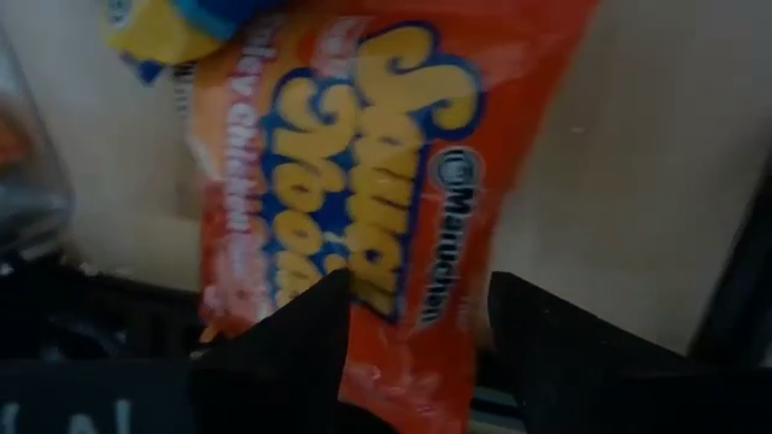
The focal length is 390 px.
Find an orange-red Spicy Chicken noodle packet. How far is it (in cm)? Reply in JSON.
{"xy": [368, 104], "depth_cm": 8.8}
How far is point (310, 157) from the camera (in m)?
0.098
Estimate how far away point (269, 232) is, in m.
0.113
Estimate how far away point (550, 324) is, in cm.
7.2
